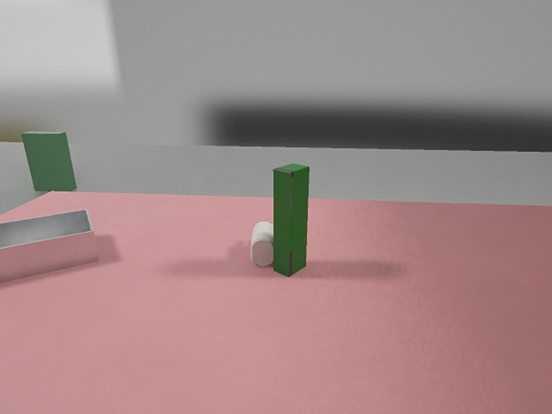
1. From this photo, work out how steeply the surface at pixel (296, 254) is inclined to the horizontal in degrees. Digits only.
90
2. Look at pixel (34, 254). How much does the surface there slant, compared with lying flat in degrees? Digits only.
90
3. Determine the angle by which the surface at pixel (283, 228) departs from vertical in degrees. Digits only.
0
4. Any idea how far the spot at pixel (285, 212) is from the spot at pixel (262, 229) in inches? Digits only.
2.3
